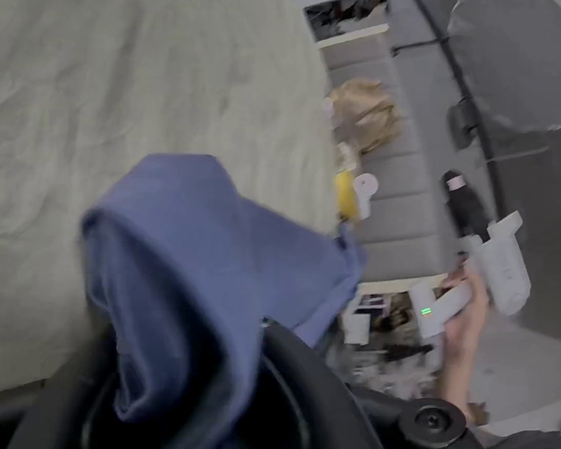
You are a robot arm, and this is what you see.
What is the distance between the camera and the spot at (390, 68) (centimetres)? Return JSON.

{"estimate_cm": 118.4}

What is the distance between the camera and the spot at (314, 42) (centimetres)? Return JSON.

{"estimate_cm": 110.7}

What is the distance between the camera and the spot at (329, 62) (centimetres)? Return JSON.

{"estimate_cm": 129.0}

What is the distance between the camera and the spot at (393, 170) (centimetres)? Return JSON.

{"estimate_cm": 113.9}

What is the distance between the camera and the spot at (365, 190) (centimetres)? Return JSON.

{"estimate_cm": 87.4}

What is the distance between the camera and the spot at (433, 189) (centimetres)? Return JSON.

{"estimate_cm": 108.8}

